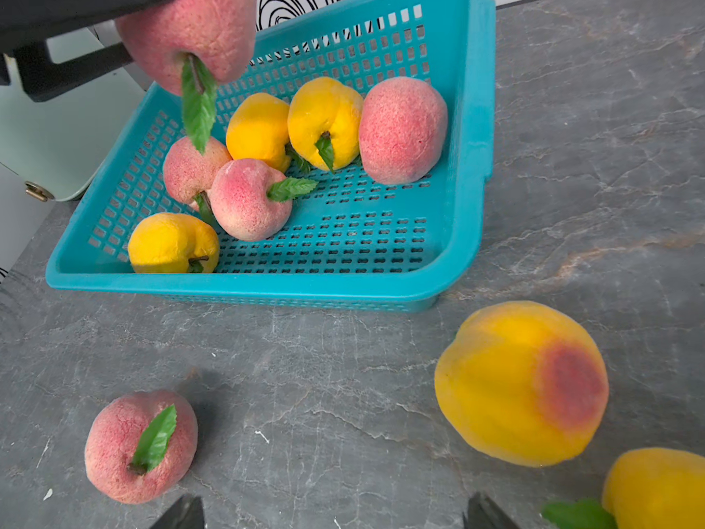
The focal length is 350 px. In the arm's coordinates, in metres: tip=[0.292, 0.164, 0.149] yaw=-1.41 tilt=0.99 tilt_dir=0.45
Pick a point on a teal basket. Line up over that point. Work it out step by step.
Teal basket: at (374, 245)
Where the gripper would land: (432, 469)
Gap right in the picture ≈ -0.031 m
Gap up in the picture ≈ 0.159 m
Picture right, in the arm's axes = (cos(yaw), sin(yaw)) = (cos(-1.41), sin(-1.41)) = (0.160, -0.987)
Picture up, in the arm's axes = (-sin(yaw), cos(yaw)) = (0.987, 0.160)
Move = gap right × picture right + gap up × picture up = -0.031 × (0.160, -0.987) + 0.159 × (0.987, 0.160) = (0.152, 0.056) m
New position = tip + move = (0.292, 0.164) + (0.152, 0.056) = (0.444, 0.220) m
Length of the move = √(0.152² + 0.056²) = 0.162 m
Lined up before the move (within 0.02 m)? 0.162 ≥ 0.02, so no
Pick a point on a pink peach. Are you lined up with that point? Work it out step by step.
Pink peach: at (128, 414)
Where the gripper would land: (432, 469)
Gap right in the picture ≈ -0.195 m
Gap up in the picture ≈ 0.031 m
Picture right, in the arm's axes = (cos(yaw), sin(yaw)) = (cos(-1.41), sin(-1.41)) = (0.160, -0.987)
Picture up, in the arm's axes = (-sin(yaw), cos(yaw)) = (0.987, 0.160)
Move = gap right × picture right + gap up × picture up = -0.195 × (0.160, -0.987) + 0.031 × (0.987, 0.160) = (-0.001, 0.197) m
New position = tip + move = (0.292, 0.164) + (-0.001, 0.197) = (0.291, 0.361) m
Length of the move = √((-0.001)² + 0.197²) = 0.197 m
Lined up (within 0.02 m)? 0.197 ≥ 0.02, so no
